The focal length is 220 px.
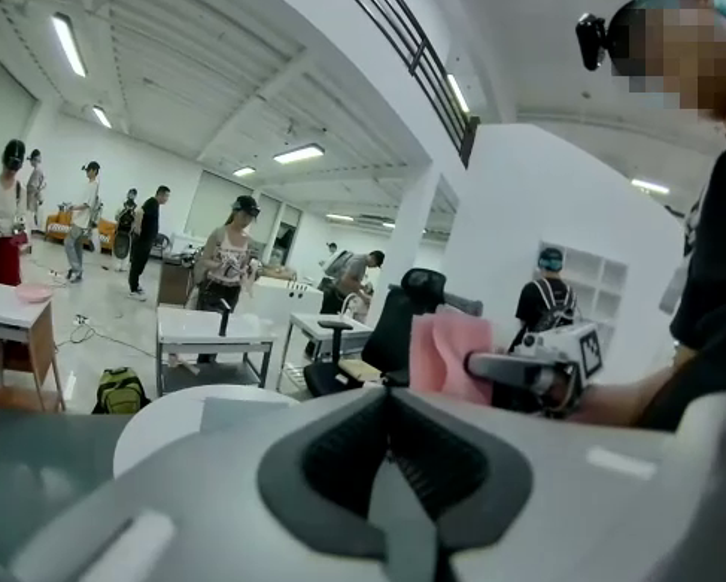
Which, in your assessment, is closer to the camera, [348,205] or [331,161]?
[331,161]

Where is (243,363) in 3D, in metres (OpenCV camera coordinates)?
(-0.926, 0.567, 1.628)

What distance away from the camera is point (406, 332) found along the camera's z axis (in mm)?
1413

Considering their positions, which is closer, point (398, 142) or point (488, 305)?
point (398, 142)

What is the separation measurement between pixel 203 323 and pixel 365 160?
3.038m

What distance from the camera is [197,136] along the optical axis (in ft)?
10.929

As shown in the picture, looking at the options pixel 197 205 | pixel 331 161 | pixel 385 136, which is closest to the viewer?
pixel 385 136

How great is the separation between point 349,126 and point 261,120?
134.8 cm

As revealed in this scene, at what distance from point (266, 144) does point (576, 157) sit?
181.41 inches

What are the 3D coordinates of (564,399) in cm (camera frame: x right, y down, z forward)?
(22.0, 12.6, 18.3)

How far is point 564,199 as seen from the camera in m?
1.836

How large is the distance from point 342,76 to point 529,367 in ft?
6.399

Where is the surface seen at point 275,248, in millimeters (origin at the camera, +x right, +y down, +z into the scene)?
(-2364, -1113, 5782)

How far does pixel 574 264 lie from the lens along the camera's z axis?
5.679 feet

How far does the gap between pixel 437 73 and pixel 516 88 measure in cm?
327.9

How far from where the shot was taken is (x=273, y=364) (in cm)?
249.7

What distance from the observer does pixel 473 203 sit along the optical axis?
259.4 centimetres

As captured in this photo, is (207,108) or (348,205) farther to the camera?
(348,205)

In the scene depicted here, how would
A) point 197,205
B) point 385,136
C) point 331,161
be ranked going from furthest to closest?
point 197,205 → point 331,161 → point 385,136

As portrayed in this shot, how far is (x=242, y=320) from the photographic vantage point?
1.547 metres

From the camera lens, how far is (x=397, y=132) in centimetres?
176.9

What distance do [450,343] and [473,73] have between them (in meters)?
5.046

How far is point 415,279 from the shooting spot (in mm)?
1467
